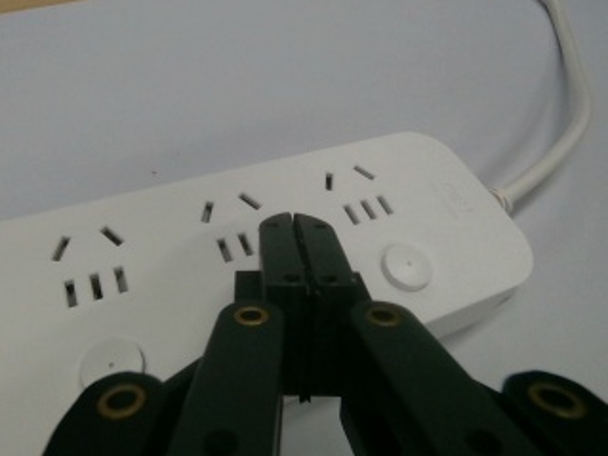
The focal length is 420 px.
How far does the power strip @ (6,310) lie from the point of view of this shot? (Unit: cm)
10.2
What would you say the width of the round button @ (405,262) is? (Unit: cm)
1.4
